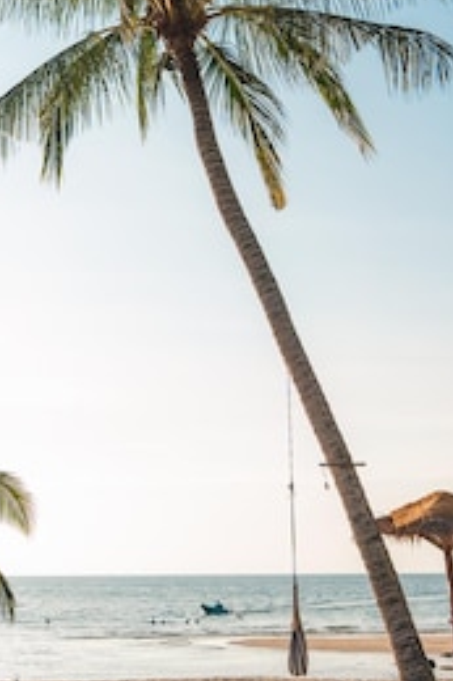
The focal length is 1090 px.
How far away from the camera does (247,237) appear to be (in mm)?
13770

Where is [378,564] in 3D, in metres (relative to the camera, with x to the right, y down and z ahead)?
(1.77, 2.65, 13.42)

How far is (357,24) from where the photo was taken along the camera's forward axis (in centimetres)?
1408

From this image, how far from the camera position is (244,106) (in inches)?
633

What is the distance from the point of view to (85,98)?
14774mm

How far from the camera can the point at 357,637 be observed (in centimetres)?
5057

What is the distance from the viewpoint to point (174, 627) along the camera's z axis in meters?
66.5

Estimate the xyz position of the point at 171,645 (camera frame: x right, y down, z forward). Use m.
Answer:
(-2.48, 13.11, 47.78)

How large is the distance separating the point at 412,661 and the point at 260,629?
49.7 m

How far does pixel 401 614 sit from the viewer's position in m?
13.4

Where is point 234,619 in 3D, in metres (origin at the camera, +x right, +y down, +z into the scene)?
(0.35, 18.85, 75.61)

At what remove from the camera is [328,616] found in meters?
72.3

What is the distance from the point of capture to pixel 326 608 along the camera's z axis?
3224 inches
